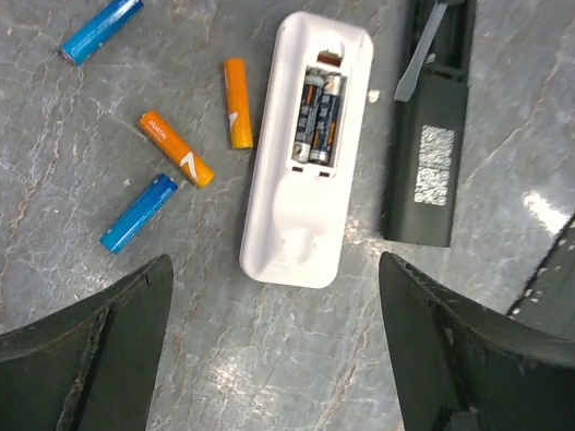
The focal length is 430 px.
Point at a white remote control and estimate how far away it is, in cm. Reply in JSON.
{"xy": [297, 190], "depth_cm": 20.5}
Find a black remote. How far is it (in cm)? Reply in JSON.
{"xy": [434, 155], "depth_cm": 22.6}
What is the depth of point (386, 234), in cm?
22.7
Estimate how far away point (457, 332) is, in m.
0.09
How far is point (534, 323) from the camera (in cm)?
26.3
